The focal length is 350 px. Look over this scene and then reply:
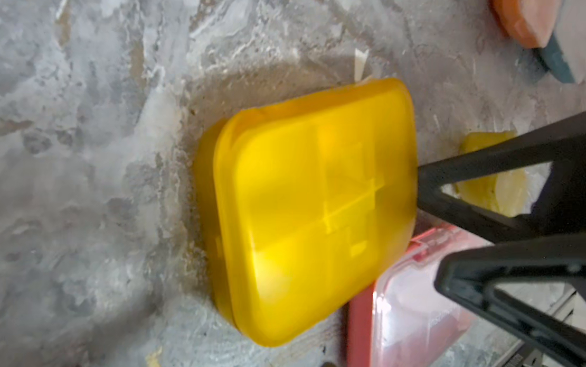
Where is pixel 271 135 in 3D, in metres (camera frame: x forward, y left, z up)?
(0.100, 0.007, 0.012)

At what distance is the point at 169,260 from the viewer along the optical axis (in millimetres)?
102

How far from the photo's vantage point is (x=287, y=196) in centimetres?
10.7

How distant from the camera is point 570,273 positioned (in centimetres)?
13.5

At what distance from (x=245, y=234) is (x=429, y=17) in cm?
16.4

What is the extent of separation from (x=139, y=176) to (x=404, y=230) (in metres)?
0.111

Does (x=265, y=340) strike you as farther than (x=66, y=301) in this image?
Yes

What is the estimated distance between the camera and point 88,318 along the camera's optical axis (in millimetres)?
85

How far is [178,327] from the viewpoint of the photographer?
10.8 cm

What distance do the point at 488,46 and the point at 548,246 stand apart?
0.577 ft

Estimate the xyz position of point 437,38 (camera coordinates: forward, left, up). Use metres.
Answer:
(0.217, -0.074, 0.073)

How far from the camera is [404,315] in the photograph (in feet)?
0.590

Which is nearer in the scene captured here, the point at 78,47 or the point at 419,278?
the point at 78,47

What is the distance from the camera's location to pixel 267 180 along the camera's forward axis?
100 mm

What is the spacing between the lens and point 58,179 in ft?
0.247

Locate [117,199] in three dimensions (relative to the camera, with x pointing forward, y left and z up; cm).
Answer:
(8.7, 4.7, -0.4)

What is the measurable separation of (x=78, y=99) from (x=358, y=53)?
0.397ft

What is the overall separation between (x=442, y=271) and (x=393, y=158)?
0.040 m

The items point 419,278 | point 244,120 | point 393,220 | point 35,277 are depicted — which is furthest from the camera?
point 419,278

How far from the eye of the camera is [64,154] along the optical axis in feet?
0.249

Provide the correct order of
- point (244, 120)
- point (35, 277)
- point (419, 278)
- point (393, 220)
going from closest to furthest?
point (35, 277)
point (244, 120)
point (393, 220)
point (419, 278)

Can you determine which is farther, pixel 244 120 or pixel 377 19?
pixel 377 19
